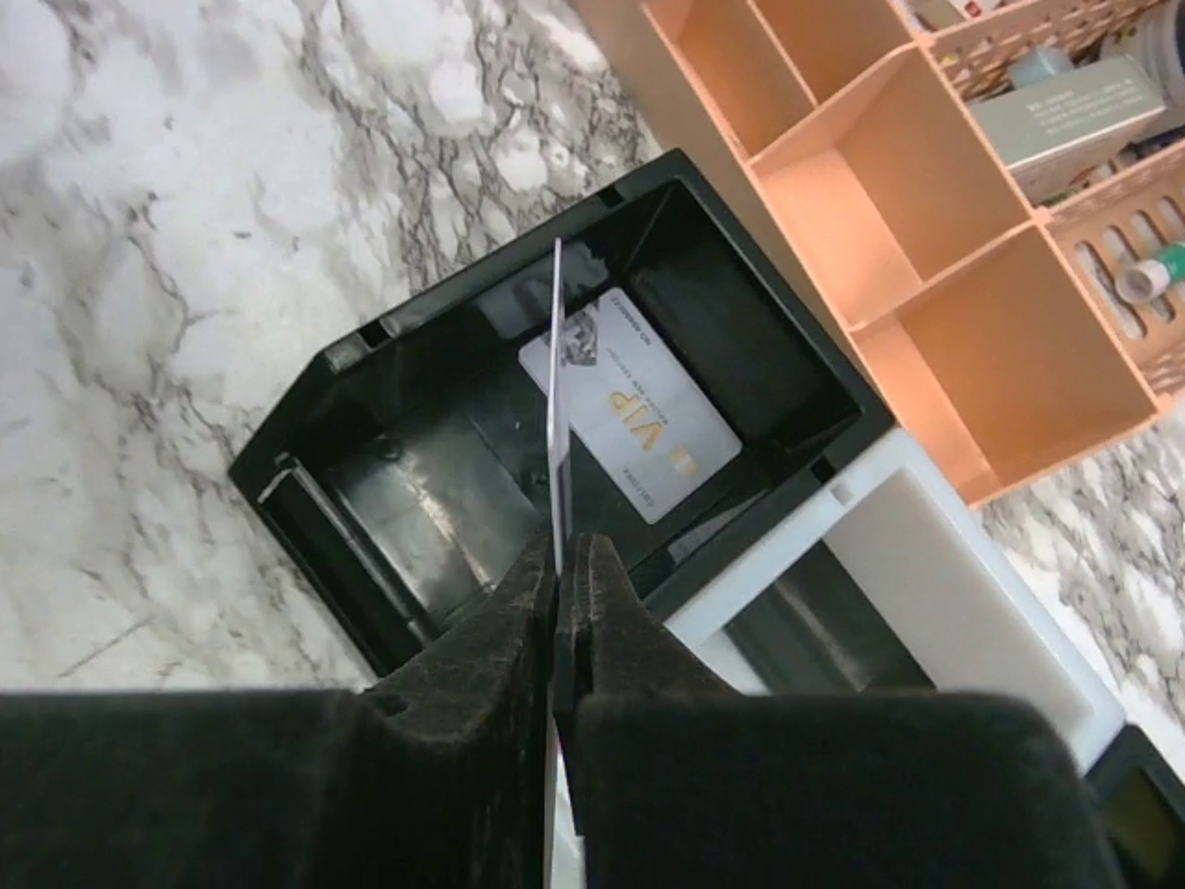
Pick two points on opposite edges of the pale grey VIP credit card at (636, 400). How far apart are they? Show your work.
Physical size ≈ 5.2 cm
Endpoints: (584, 442), (680, 366)
Apparent size = sqrt((680 - 584)^2 + (442 - 366)^2) = 122 px
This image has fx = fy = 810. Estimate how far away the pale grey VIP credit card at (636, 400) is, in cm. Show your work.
Distance from the camera = focal length * physical size / apparent size = 810 * 5.2 / 122 = 34.5 cm
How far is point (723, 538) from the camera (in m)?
0.241
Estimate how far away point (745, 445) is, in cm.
33.1
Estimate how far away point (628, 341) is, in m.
0.330
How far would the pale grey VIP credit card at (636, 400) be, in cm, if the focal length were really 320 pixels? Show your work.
Distance from the camera = focal length * physical size / apparent size = 320 * 5.2 / 122 = 13.6 cm
